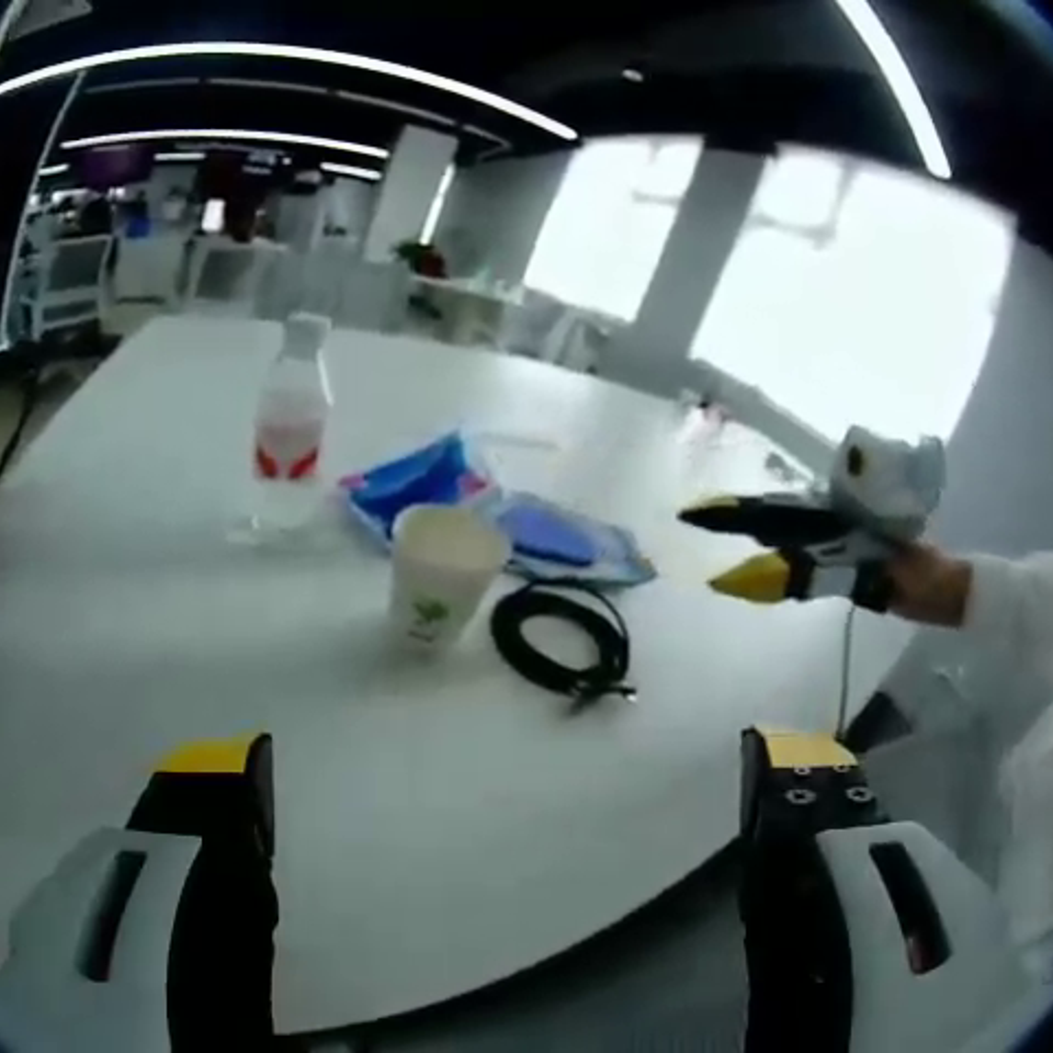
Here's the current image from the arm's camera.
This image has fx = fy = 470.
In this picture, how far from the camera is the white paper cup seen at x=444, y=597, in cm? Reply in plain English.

The estimated depth of the white paper cup seen at x=444, y=597 from the camera is 27.7 centimeters.

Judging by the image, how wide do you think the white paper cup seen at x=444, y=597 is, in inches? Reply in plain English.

In reality, the white paper cup seen at x=444, y=597 is 2.4 inches wide.

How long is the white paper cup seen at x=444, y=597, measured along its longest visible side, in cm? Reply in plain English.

Along its longest axis, the white paper cup seen at x=444, y=597 measures 9.0 centimeters.

